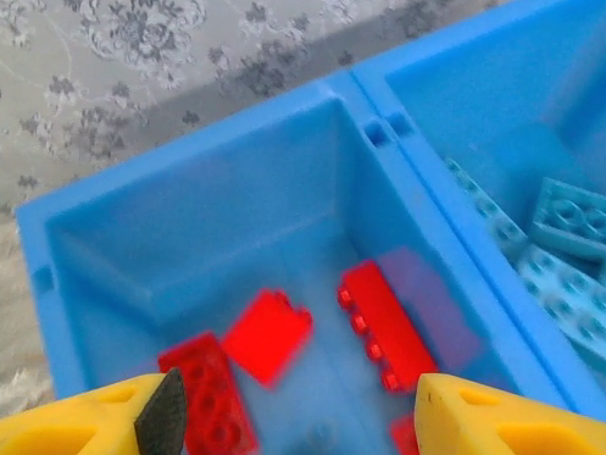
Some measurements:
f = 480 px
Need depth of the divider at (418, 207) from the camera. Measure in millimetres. Approximately 181 mm.
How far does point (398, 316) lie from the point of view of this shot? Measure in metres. Approximately 0.245 m.
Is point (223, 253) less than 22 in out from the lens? Yes.
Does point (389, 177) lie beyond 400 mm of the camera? No.
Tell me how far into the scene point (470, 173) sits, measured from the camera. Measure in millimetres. Approximately 303 mm.
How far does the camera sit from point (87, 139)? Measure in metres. Approximately 0.299 m.
